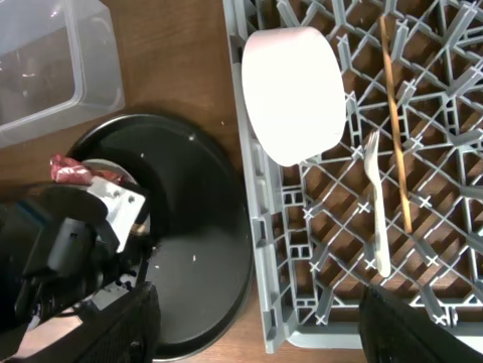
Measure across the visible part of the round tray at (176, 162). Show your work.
Real size ≈ 33.5 cm
Edge pixels: (132, 115), (223, 333)
Size in pixels = √((223 - 132)² + (333 - 115)²) = 236 px
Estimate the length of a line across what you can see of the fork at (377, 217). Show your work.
Real size ≈ 15.9 cm
Edge pixels: (370, 135), (383, 275)
Size in pixels = √((383 - 370)² + (275 - 135)²) = 141 px
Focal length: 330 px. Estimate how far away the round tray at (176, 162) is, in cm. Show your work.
Depth = focal length × real size / size in pixels = 330 × 33.5 / 236 = 46.8 cm
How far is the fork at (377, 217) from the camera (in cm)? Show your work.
Depth = focal length × real size / size in pixels = 330 × 15.9 / 141 = 37.2 cm
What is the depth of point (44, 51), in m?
0.545
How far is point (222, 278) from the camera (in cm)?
45.2
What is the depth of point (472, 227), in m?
0.350
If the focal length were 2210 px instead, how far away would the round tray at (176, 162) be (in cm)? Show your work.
Depth = focal length × real size / size in pixels = 2210 × 33.5 / 236 = 313.7 cm
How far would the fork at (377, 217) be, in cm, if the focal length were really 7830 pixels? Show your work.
Depth = focal length × real size / size in pixels = 7830 × 15.9 / 141 = 883.0 cm
